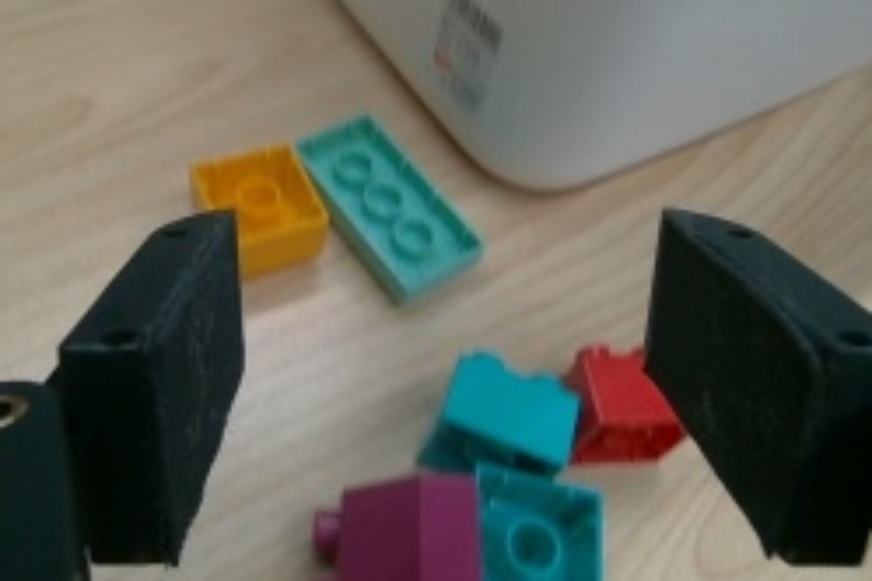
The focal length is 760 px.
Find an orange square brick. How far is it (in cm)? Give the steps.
Pixel: (260, 208)
Edge pixels: (236, 157), (289, 263)
Size in pixels = √((289 - 236)² + (263 - 157)²) = 119 px
Actual size ≈ 3.6 cm
Depth = focal length · actual size / size in pixels = 760 · 3.6 / 119 = 23.0 cm
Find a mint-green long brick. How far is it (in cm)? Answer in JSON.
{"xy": [390, 208], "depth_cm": 24.5}
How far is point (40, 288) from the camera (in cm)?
21.6
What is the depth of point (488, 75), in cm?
23.1
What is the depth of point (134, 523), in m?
0.073
